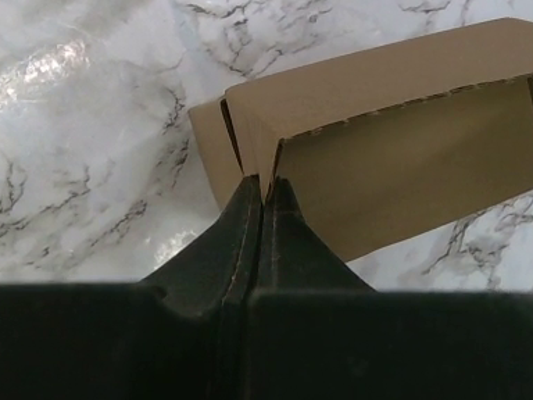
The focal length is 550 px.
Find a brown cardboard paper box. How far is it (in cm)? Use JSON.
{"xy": [400, 138], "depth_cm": 17.9}
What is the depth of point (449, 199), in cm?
18.5
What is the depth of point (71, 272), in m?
0.252
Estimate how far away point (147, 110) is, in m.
0.256
